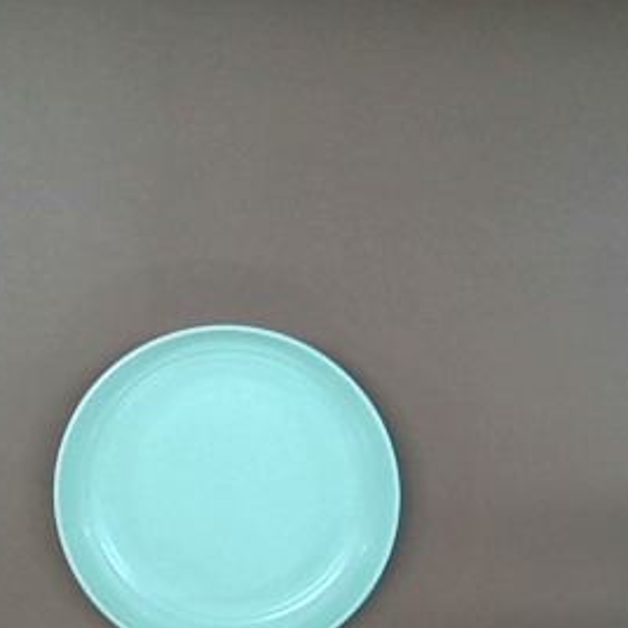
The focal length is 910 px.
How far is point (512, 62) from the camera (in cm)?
50.7
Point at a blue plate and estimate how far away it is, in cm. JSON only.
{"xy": [226, 465], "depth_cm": 53.7}
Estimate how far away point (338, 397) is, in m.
0.519
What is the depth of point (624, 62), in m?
0.506
